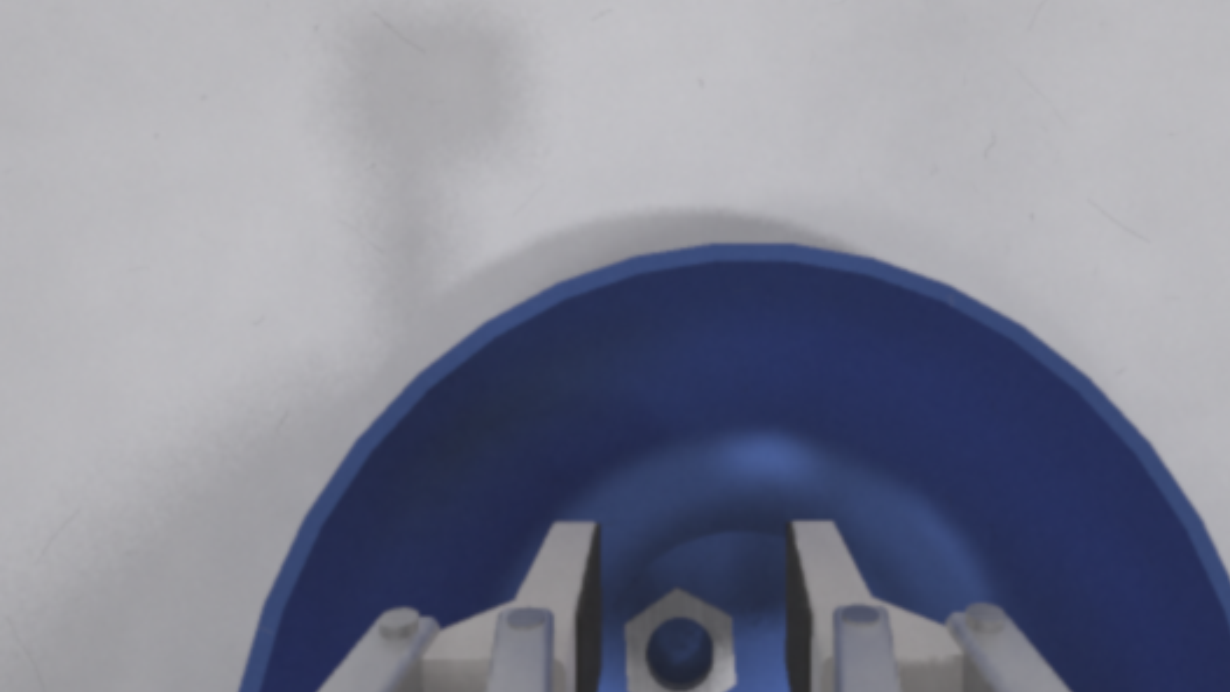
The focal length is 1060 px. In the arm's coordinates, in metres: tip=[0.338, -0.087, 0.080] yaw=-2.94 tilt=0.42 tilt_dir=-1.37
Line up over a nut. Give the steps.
Nut: at (658, 686)
Going straight down, the gripper lands at: (693, 580)
Error right in the picture ≈ -0.006 m
Error up in the picture ≈ -0.017 m
Picture right, in the arm's axes = (cos(yaw), sin(yaw)) = (cos(-2.94), sin(-2.94)) = (-0.980, -0.200)
Picture up, in the arm's axes = (-sin(yaw), cos(yaw)) = (0.200, -0.980)
Move = error right × picture right + error up × picture up = -0.006 × (-0.980, -0.200) + (-0.017) × (0.200, -0.980) = (0.002, 0.018) m
New position = tip + move = (0.338, -0.087) + (0.002, 0.018) = (0.340, -0.069) m
Length of the move = √(0.002² + 0.018²) = 0.018 m
Lined up before moving (within 0.02 m)? 0.018 < 0.02, so yes
